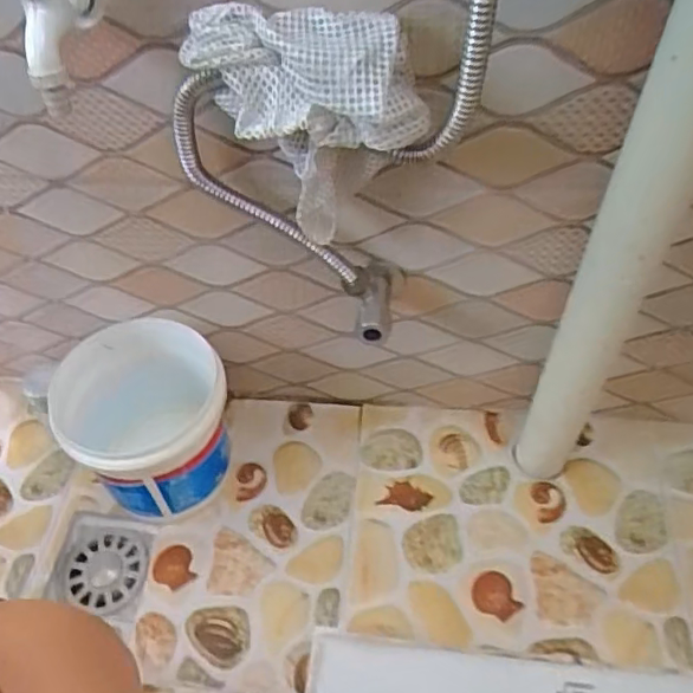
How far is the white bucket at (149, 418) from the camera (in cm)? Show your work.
Edge pixels: (147, 317), (147, 519)
Actual size ≈ 19.8 cm
Apparent size = 519 - 317 = 202 px
Focal length ≈ 660 px
Depth = focal length · actual size / apparent size = 660 · 19.8 / 202 = 64.7 cm
